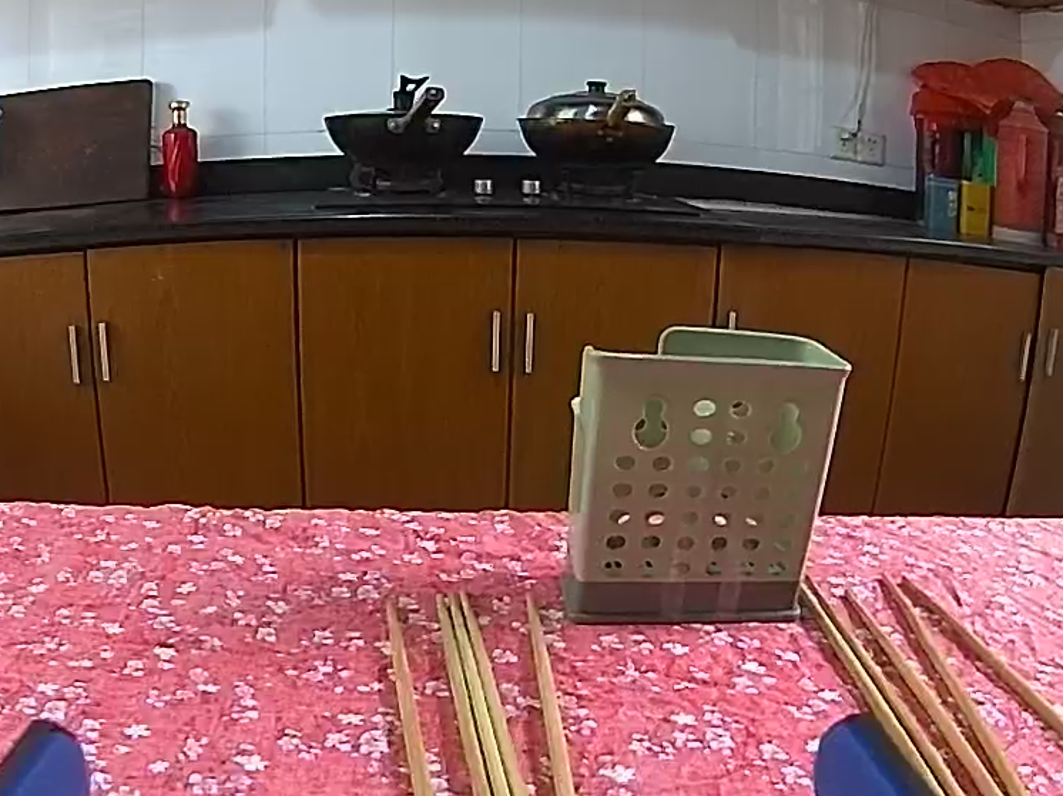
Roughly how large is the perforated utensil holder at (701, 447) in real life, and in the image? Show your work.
True size: about 15.6 cm
Edge pixels: (698, 622), (715, 329)
Size in the image = sqrt((715 - 698)^2 + (622 - 329)^2) = 293 px
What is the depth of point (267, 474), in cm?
157.9
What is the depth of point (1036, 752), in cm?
32.4
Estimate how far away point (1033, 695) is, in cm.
35.7
